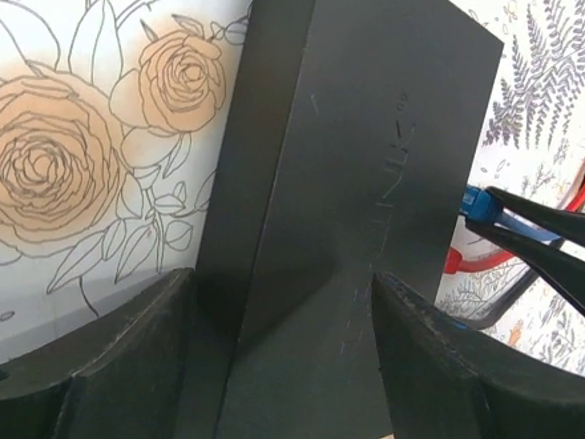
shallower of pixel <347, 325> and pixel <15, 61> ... Pixel <15, 61>.
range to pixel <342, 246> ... 157 millimeters.
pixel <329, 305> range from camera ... 159 millimeters.
